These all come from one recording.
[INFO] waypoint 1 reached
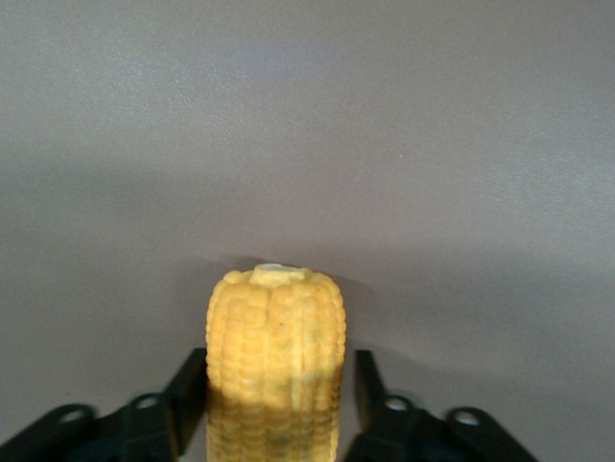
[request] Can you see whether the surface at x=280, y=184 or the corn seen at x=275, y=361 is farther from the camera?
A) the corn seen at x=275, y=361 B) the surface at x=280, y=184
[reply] B
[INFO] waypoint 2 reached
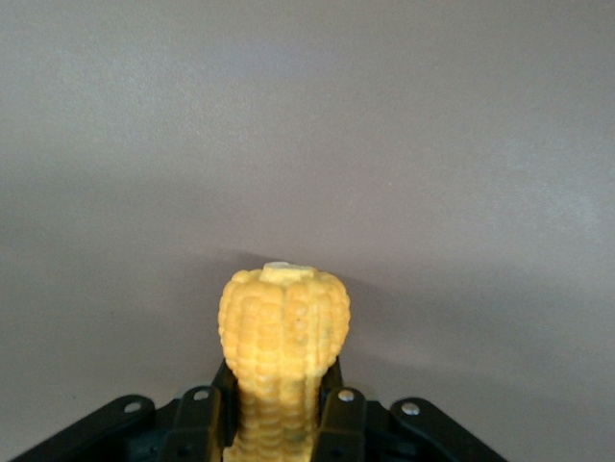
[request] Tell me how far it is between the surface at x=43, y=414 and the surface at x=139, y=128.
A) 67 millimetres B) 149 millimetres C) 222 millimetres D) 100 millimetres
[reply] B
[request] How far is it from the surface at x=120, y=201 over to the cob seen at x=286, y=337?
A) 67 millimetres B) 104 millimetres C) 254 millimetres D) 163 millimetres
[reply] B
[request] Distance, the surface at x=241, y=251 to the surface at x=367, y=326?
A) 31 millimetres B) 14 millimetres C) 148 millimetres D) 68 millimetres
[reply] D
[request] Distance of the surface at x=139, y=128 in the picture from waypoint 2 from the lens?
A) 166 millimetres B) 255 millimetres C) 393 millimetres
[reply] A
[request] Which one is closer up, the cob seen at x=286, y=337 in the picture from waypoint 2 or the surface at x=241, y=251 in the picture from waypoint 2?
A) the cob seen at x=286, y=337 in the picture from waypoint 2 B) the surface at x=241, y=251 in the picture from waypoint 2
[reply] A
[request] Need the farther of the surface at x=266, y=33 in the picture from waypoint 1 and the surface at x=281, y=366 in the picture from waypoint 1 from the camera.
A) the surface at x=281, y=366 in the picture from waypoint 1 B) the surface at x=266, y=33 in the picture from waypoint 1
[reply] B
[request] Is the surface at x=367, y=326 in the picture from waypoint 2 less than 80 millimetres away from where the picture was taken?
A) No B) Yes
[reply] A
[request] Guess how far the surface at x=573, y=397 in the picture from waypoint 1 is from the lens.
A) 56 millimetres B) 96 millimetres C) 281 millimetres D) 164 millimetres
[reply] D
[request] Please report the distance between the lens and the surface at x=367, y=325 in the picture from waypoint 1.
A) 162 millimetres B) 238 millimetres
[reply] A
